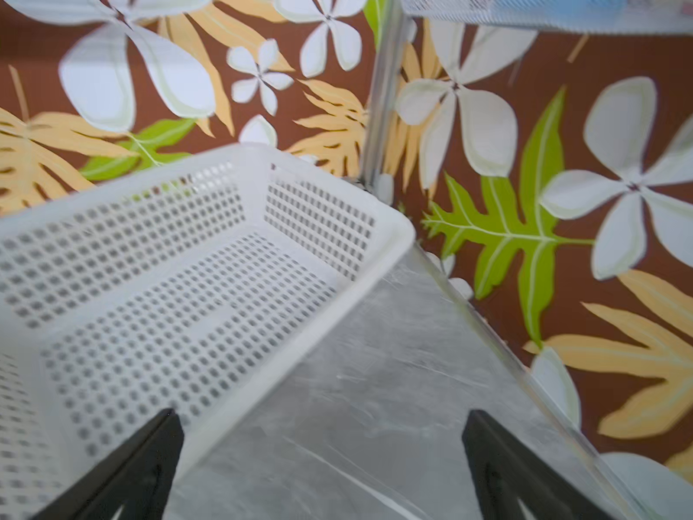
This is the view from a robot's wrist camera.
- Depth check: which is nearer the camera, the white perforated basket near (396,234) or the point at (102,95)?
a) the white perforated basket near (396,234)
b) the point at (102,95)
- a
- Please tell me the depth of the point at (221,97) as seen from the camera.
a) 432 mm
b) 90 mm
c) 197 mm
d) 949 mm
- a
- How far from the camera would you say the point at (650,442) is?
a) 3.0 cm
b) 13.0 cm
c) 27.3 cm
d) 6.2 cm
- c
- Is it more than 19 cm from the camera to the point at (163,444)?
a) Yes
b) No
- b
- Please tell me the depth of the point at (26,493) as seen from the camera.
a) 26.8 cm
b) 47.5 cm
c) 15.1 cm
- c
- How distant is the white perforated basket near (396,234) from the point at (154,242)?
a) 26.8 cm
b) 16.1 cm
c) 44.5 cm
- a
